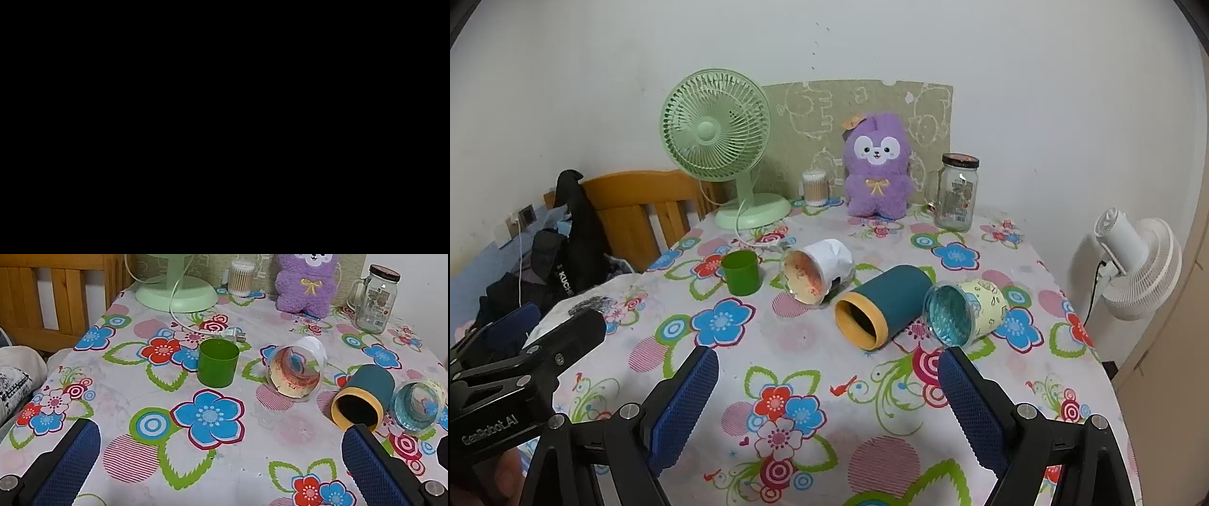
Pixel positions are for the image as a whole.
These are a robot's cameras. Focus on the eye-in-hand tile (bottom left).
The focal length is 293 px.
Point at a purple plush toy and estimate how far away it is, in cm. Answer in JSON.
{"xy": [308, 266], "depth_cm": 57.9}
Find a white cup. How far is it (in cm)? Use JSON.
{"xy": [296, 370], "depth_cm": 43.0}
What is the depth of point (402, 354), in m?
0.522
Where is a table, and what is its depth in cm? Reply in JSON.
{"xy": [217, 505], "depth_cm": 23.2}
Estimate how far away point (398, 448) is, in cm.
30.4
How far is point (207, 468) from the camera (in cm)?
26.9
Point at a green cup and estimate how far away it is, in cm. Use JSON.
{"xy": [218, 362], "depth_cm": 35.9}
